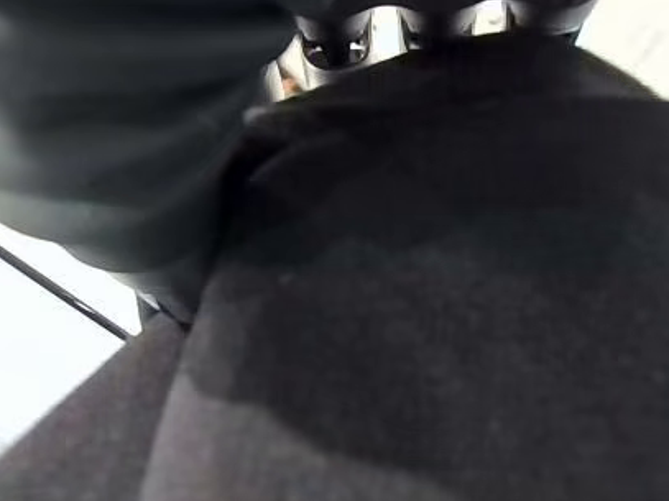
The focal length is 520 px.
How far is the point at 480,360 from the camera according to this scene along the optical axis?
64mm

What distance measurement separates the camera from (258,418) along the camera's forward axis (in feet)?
0.199

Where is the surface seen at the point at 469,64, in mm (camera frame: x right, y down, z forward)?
(25, -34, 95)

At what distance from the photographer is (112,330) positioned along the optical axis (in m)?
0.649

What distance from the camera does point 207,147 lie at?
65 mm

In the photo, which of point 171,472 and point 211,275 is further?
point 211,275

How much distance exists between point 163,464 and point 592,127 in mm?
78

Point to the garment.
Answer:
(539,409)

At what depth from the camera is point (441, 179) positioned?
8.1 centimetres

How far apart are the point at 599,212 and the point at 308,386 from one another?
0.049m

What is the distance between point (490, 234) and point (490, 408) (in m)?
0.026

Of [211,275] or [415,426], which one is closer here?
[415,426]

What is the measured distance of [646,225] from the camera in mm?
71

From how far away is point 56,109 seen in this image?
0.169 ft

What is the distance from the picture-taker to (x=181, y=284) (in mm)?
81

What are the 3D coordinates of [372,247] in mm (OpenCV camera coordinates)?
(6, 0, 75)

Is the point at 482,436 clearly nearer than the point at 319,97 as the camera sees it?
Yes
